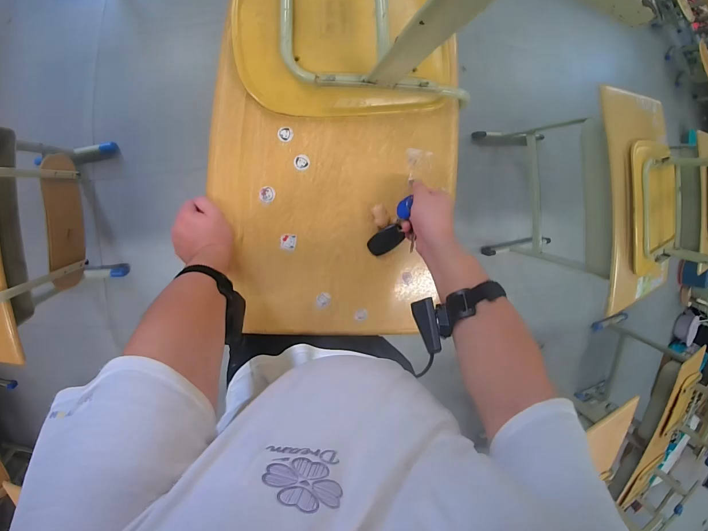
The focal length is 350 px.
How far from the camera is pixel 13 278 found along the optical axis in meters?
0.56

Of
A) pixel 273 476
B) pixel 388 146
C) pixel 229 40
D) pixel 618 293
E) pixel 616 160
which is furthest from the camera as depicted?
pixel 618 293

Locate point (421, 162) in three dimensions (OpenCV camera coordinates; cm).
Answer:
(11.4, -16.8, 55.9)

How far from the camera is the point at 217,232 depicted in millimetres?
476

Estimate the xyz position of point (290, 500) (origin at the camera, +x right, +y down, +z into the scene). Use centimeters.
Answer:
(-3.2, 13.3, 16.5)

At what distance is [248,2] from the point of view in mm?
418

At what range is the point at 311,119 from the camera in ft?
1.65

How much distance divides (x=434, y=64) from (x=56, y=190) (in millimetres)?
875

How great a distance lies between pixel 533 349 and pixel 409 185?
326mm

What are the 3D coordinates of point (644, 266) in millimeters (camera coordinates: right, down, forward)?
(845, 18, 763)

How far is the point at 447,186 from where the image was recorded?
22.59 inches

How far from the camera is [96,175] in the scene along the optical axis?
1.07 metres

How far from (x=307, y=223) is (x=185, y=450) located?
0.40 metres

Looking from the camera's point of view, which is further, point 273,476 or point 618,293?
point 618,293

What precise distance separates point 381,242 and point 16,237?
32.67 inches

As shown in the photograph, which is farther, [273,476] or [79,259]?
[79,259]

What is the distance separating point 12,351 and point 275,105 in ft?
2.36

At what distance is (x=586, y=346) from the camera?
2.05 m

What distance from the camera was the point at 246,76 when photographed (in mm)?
450

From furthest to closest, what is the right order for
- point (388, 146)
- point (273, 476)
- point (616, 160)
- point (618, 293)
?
point (618, 293) → point (616, 160) → point (388, 146) → point (273, 476)

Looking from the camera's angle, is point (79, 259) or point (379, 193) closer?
point (379, 193)

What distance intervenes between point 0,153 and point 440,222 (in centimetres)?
97.5

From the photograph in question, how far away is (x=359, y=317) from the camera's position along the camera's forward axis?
593mm
